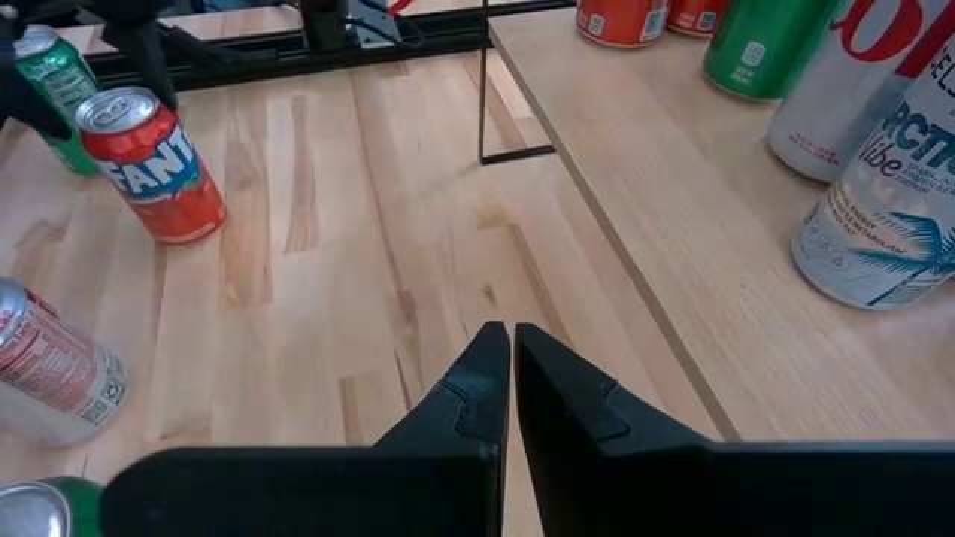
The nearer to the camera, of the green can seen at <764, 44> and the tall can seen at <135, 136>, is the green can.
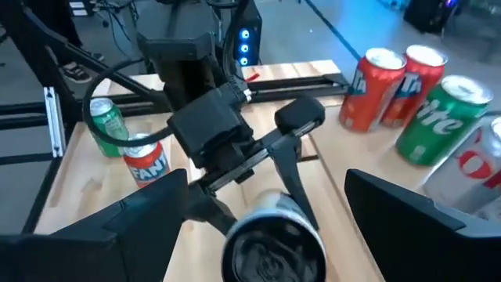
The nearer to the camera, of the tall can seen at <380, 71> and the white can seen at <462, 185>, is the white can.
